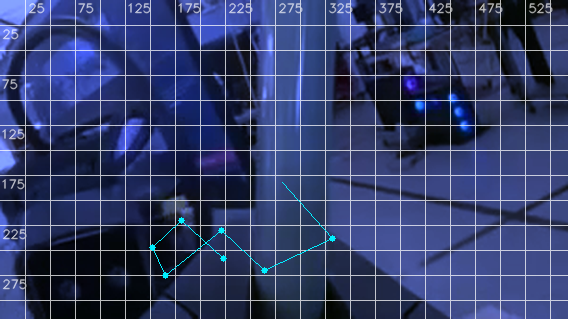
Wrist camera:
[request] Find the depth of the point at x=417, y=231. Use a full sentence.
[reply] The distance from the camera to the point at x=417, y=231 comes out to 11.9 feet.
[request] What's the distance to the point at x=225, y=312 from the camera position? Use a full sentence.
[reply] The z-distance from the camera to the point at x=225, y=312 is 0.2 feet.
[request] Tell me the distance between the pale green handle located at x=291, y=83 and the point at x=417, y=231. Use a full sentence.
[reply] Between the pale green handle located at x=291, y=83 and the point at x=417, y=231, the distance is 12.0 feet.
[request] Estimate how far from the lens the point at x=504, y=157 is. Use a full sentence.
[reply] Along the camera's viewing axis, the point at x=504, y=157 is 13.8 feet out.
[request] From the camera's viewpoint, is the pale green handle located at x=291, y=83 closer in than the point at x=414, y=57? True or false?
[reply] true
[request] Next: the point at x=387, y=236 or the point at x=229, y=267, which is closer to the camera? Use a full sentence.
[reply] Comparing the point at x=387, y=236 and the point at x=229, y=267, the smaller distance from the camera belongs to the point at x=229, y=267.
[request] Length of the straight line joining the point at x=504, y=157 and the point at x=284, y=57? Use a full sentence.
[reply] Measured in 3D, the distance from the point at x=504, y=157 to the point at x=284, y=57 is 14.3 feet.
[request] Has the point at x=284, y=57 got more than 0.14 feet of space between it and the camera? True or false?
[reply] true
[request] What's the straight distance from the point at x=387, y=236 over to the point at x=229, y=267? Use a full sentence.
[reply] A straight line from the point at x=387, y=236 to the point at x=229, y=267 would be 12.2 feet long.
